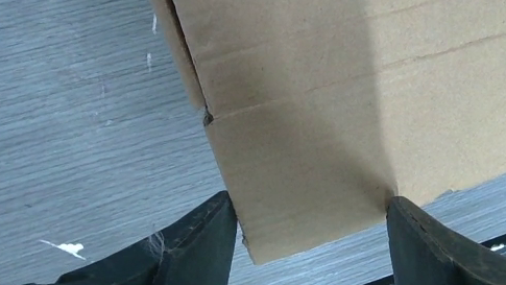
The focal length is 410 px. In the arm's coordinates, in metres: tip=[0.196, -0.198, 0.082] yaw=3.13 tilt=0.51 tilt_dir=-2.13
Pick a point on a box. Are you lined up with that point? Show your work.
Box: at (375, 49)
Spot straight below the gripper: (308, 196)
Gap right in the image ~ 0.020 m
Gap up in the image ~ 0.053 m
Image right, in the arm's axes = (cos(yaw), sin(yaw)) = (cos(3.13), sin(3.13)) = (-1.000, 0.012)
Image up, in the arm's axes = (-sin(yaw), cos(yaw)) = (-0.012, -1.000)
Move = gap right * image right + gap up * image up = 0.020 * (-1.000, 0.012) + 0.053 * (-0.012, -1.000) = (-0.021, -0.053) m
Goal = tip + move = (0.196, -0.198) + (-0.021, -0.053) = (0.175, -0.251) m
Distance to move = sqrt((-0.021)**2 + (-0.053)**2) = 0.057 m
Lined up (within 0.02 m)? 0.057 >= 0.02, so no
